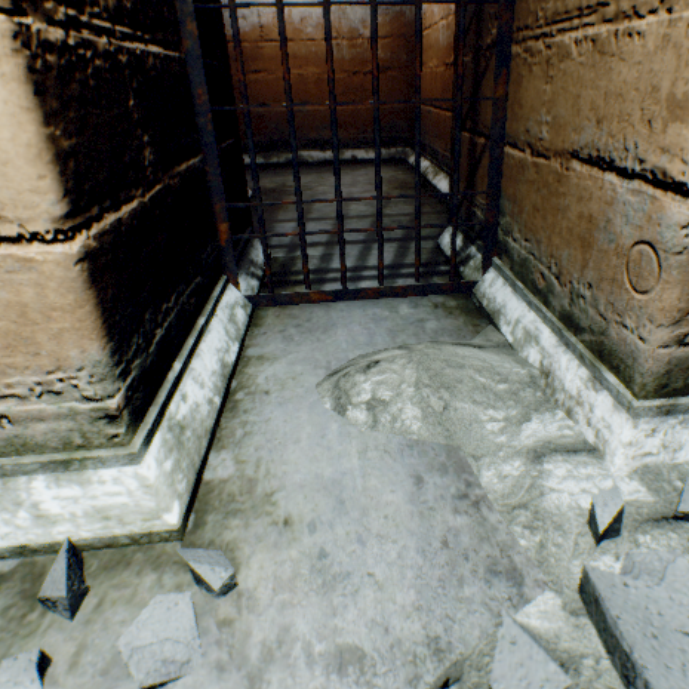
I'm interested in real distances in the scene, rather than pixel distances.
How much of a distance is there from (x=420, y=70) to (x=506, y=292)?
0.84 meters

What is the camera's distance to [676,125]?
799 mm

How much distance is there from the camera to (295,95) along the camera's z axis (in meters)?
5.08

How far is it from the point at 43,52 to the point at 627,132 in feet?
3.64

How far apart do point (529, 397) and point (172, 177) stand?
1174mm

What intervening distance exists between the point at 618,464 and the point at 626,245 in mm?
480

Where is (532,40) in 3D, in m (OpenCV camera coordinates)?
(0.58, -0.93, 1.33)

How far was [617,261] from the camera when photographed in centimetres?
104

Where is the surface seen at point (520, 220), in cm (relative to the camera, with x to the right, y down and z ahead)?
(62, -44, 157)

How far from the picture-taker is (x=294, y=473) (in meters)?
1.16

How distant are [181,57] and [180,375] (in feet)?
3.31

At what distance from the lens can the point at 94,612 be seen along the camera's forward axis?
91cm

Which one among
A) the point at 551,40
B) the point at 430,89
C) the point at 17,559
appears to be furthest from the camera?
the point at 430,89

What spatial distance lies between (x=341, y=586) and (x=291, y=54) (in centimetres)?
536

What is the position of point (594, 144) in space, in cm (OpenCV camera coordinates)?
(61, -49, 107)

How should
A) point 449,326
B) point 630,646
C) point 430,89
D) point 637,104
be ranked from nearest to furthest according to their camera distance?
1. point 630,646
2. point 637,104
3. point 449,326
4. point 430,89

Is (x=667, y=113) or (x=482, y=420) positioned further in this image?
(x=482, y=420)

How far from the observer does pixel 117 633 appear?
879 mm

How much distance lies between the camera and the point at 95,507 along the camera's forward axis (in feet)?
3.34

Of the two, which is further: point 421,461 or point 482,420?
point 482,420

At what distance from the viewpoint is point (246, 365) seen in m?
1.60

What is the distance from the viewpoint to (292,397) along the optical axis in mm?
1422

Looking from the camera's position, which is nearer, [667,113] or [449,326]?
[667,113]
